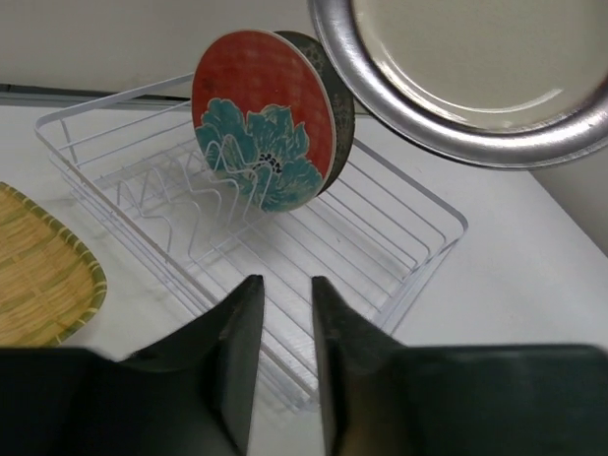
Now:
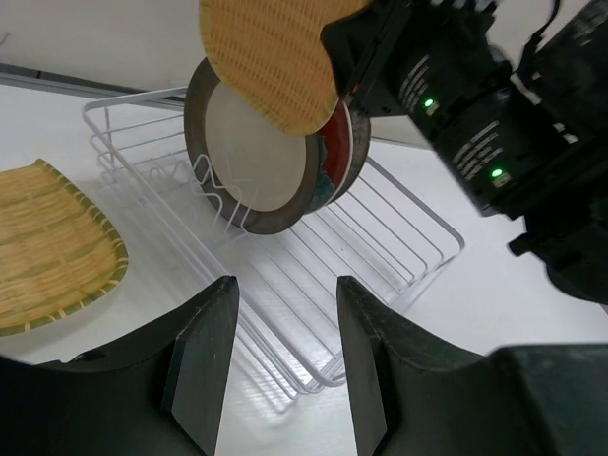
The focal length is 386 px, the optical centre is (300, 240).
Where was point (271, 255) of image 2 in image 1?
[259, 257]
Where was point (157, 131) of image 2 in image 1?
[129, 136]
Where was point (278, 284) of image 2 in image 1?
[272, 287]
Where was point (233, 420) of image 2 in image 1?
hidden
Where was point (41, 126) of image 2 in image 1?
[3, 145]
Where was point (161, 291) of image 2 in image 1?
[147, 310]
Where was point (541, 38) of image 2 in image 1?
moved
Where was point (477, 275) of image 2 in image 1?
[482, 252]
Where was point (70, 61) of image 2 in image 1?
[26, 70]
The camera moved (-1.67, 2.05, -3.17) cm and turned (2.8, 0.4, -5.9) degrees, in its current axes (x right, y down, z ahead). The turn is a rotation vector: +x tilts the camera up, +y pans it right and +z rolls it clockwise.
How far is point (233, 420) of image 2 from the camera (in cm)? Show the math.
Same point in image 1: hidden, so can't triangulate
Depth: about 37.6 cm
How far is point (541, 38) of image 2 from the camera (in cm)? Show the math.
Same point in image 1: it moved, so can't triangulate
Depth: about 17.8 cm
